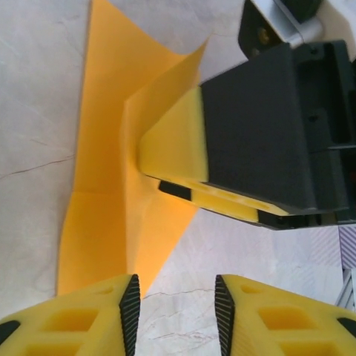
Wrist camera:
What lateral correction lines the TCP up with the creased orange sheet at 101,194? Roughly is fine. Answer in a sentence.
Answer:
The left-right offset of the creased orange sheet at 101,194 with respect to the end effector is 0.04 metres to the left.
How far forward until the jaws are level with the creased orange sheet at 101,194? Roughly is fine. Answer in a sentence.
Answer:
Depth-wise, along the approach, the creased orange sheet at 101,194 lies in front of the fingers by 0.05 metres.
